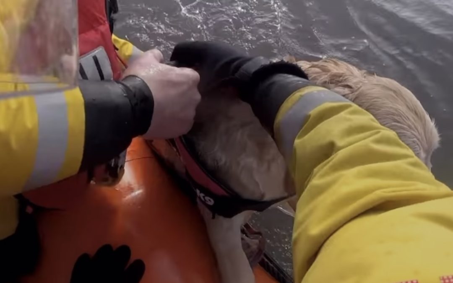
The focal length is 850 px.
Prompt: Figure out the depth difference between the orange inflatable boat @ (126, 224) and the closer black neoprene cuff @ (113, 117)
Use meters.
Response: That's about 0.29 metres.

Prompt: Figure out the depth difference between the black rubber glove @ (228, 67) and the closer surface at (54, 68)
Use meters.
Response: That's about 0.34 metres.

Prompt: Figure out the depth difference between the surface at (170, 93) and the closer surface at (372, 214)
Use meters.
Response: That's about 0.31 metres.

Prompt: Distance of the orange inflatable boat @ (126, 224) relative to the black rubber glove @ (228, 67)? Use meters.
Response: It comes to 0.34 metres.

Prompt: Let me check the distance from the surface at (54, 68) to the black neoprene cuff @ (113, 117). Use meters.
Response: It comes to 0.16 metres.

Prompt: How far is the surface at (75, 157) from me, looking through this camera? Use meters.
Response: I'd estimate 1.17 metres.

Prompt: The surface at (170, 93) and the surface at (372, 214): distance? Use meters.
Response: ~0.44 metres

